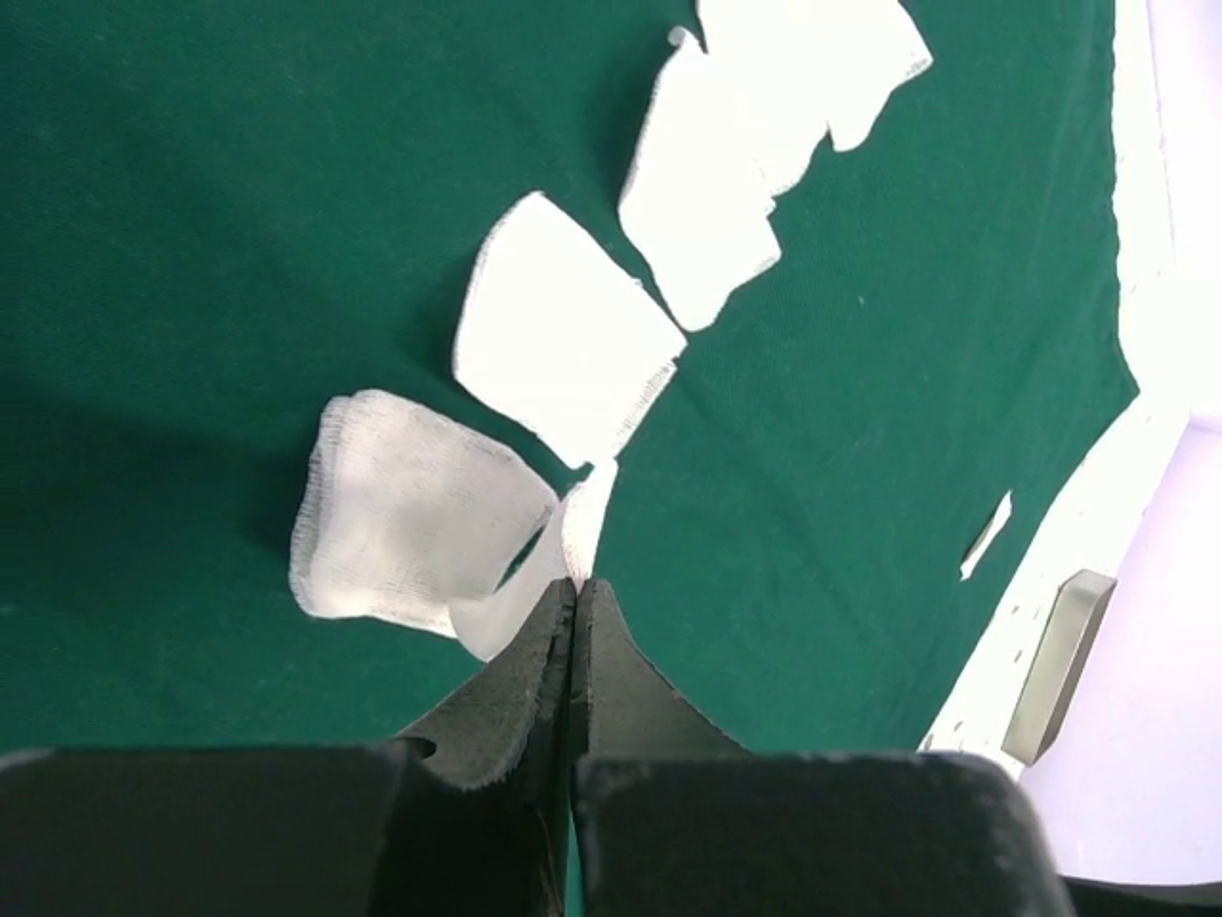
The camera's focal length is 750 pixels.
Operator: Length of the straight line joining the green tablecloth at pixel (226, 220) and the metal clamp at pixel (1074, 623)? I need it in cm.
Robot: 78.1 centimeters.
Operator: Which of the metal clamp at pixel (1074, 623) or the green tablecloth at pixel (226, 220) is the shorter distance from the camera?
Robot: The green tablecloth.
